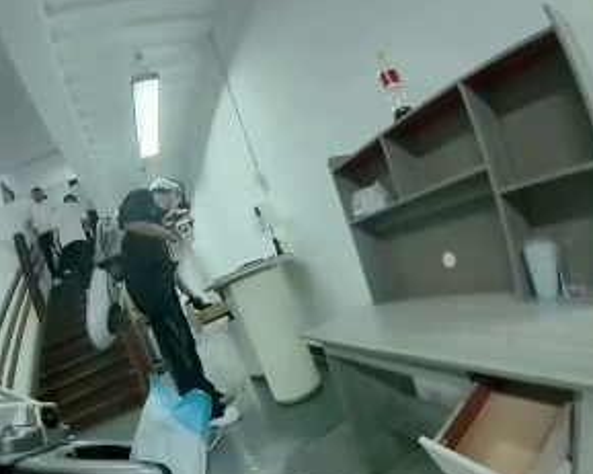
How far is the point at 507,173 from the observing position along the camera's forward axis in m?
0.690

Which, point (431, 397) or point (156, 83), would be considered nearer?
point (431, 397)

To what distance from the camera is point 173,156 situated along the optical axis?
12.981 ft

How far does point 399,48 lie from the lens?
37.71 inches

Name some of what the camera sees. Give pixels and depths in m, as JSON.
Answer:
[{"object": "packet", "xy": [171, 438], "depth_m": 0.156}, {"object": "drawer", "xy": [509, 438], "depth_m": 0.380}]

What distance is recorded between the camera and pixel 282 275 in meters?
1.644

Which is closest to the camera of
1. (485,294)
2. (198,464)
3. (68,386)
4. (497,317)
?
(198,464)

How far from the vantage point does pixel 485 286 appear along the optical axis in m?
0.847

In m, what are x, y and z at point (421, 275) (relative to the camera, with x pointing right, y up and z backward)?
(0.461, -0.131, -1.087)

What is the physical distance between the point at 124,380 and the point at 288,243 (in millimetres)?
2102

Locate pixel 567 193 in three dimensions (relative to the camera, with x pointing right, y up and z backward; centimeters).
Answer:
(63.1, 14.2, -60.1)

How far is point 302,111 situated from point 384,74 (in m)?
0.709

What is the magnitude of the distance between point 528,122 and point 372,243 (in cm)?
70.8

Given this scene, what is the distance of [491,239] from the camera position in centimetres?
81.3

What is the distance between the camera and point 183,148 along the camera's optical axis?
384.3 centimetres

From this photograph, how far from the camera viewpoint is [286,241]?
82.51 inches

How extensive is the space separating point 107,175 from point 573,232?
4.373 metres

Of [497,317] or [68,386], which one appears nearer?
[497,317]
